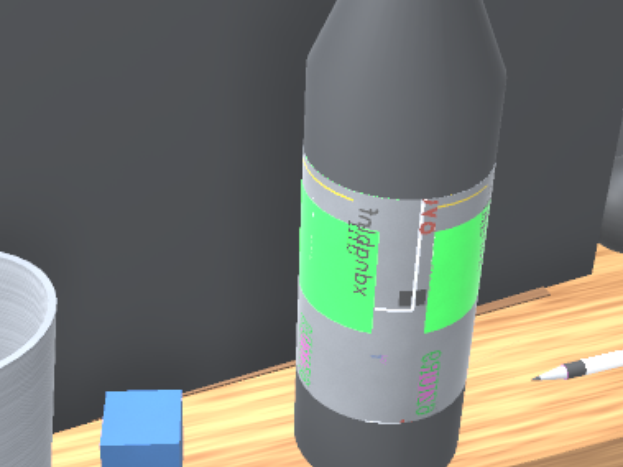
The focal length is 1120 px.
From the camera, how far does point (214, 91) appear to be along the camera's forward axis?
0.46m

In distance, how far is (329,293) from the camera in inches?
17.52

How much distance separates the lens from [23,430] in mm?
407

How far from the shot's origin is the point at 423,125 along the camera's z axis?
1.283 ft

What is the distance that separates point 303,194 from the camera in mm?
444

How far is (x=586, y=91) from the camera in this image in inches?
21.74

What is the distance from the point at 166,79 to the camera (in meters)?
0.44

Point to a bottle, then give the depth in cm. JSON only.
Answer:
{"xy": [398, 157], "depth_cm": 39.8}

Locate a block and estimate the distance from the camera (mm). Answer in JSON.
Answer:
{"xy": [142, 446], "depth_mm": 467}

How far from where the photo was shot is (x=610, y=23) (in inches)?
21.08
